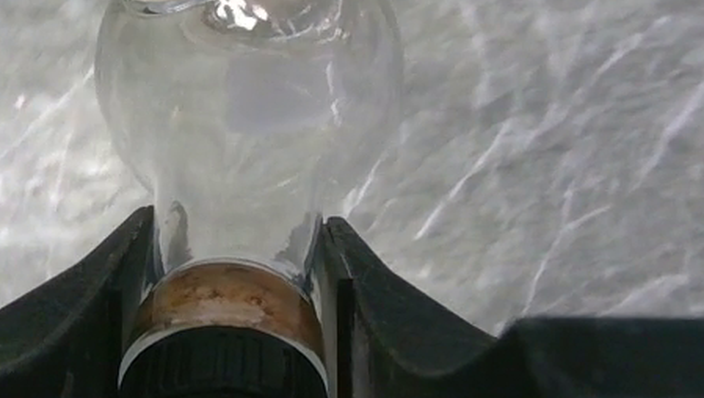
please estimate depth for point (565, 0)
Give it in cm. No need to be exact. About 34 centimetres from the camera.
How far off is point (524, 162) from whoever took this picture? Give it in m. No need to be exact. About 0.38 metres.
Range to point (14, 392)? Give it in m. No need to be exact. It's about 0.06 metres away.
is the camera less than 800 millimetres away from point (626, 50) Yes
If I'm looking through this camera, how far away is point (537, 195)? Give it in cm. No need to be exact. About 39 centimetres from the camera.
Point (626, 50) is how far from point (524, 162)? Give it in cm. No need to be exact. Just about 7 centimetres.
